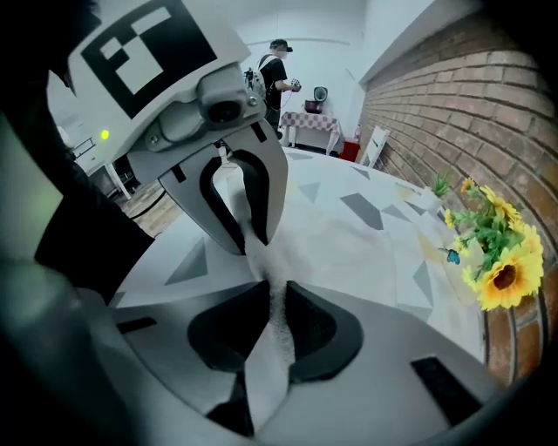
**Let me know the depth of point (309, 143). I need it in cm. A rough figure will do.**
236

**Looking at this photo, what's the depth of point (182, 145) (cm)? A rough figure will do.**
7

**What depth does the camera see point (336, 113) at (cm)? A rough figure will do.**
182

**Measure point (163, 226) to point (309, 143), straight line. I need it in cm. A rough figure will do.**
269

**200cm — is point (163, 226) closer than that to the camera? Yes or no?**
yes

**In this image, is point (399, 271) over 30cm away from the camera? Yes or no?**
no

